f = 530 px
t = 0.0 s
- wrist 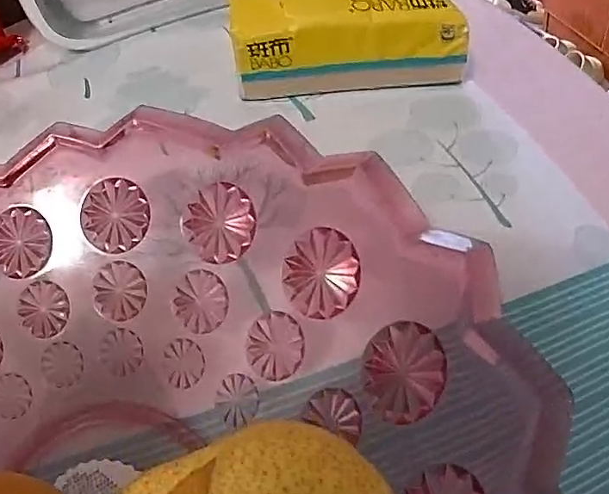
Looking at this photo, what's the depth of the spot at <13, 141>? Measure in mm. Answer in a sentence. Its depth is about 318 millimetres.
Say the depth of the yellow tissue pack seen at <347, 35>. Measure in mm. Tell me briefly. Roughly 278 millimetres.
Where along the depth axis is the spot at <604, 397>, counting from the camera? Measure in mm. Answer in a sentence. It's 179 millimetres away.
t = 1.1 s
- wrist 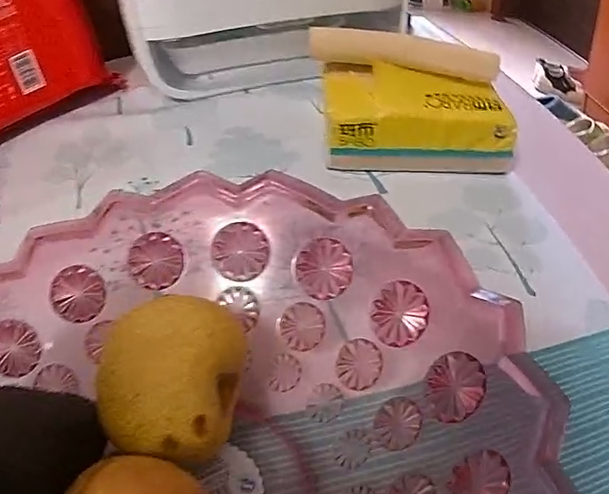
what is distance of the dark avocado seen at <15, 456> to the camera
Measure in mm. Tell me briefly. Around 157 millimetres.
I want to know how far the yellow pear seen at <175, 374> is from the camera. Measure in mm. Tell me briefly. 185 millimetres or so.
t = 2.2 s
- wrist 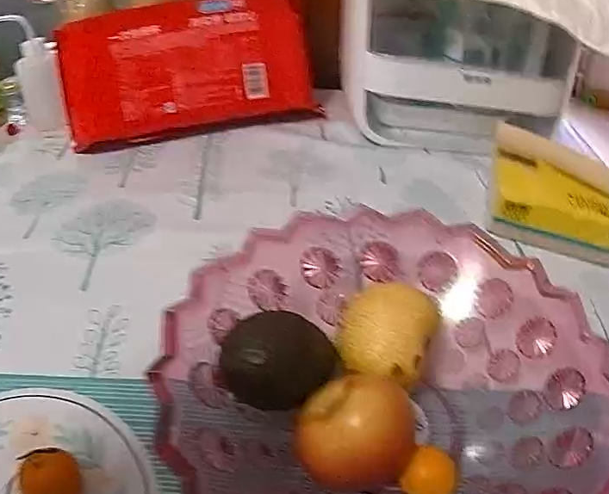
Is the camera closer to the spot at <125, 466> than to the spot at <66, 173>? yes
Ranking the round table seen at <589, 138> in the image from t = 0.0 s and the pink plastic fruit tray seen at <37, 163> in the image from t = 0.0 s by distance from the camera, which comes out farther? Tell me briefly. The round table.
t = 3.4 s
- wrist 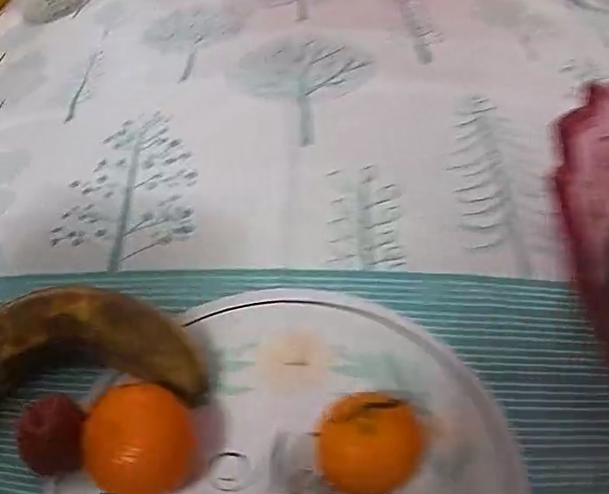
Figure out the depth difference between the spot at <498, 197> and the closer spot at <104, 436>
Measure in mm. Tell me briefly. Estimated 106 millimetres.
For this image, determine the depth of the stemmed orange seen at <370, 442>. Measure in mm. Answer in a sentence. I'd estimate 170 millimetres.
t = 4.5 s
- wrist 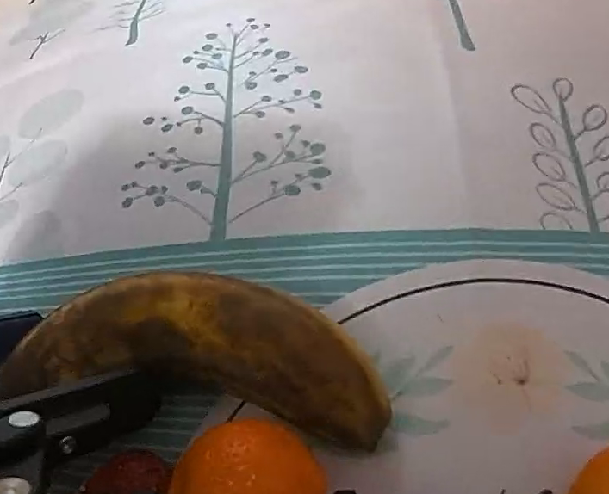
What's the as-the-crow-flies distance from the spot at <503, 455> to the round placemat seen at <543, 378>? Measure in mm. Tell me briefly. Around 25 millimetres.
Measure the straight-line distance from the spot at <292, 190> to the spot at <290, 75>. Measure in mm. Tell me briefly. Best guess: 61 millimetres.
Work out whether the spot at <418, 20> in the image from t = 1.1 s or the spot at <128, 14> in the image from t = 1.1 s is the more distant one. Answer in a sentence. The farther one is the spot at <418, 20> in the image from t = 1.1 s.
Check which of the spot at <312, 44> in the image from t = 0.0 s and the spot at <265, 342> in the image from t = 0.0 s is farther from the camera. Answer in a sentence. The spot at <312, 44> in the image from t = 0.0 s lies farther out.
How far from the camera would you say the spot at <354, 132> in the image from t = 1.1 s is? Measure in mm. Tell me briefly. Approximately 355 millimetres.
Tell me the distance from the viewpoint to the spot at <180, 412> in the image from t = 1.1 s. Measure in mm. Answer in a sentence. It's 180 millimetres away.
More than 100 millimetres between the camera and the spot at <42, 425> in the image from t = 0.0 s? yes
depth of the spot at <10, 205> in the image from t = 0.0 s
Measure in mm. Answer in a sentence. I'd say 190 millimetres.
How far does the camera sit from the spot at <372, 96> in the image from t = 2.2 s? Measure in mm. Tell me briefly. Estimated at 560 millimetres.
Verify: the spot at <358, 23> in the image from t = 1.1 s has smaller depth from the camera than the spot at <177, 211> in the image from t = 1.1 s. no
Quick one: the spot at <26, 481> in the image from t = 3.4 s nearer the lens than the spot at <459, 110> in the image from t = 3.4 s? yes
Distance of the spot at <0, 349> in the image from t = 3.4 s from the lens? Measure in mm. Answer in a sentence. That's 203 millimetres.
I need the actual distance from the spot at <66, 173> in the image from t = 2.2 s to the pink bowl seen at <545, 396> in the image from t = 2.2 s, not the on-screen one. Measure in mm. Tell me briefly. ~525 millimetres
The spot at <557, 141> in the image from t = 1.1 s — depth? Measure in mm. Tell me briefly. 418 millimetres.
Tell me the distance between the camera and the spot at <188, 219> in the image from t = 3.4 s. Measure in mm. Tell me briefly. Roughly 275 millimetres from the viewpoint.
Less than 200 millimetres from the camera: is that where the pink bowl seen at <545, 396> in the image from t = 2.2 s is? no
